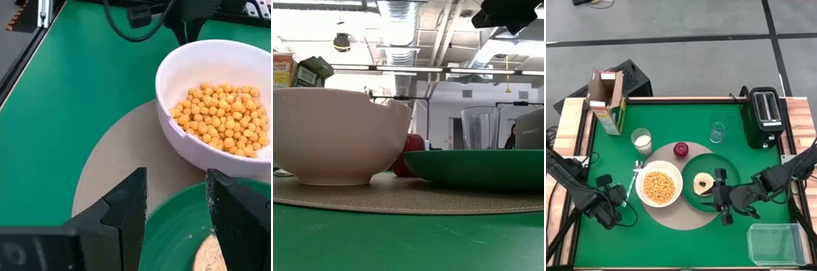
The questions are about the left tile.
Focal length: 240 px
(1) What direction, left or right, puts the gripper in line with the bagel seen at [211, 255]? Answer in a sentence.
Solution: With respect to the fingers, the bagel seen at [211, 255] is located on the right.
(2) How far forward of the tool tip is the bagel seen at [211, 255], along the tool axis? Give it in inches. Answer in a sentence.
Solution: To be level with the bagel seen at [211, 255], the gripper must still advance 3.1 in.
